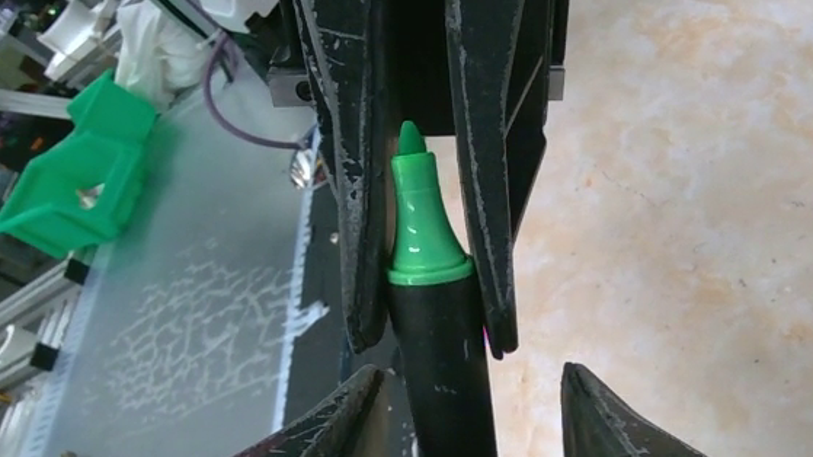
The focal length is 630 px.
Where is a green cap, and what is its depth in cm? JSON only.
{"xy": [434, 262], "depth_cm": 10.5}
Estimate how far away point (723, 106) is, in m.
0.370
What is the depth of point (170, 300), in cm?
62.2
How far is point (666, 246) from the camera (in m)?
0.347
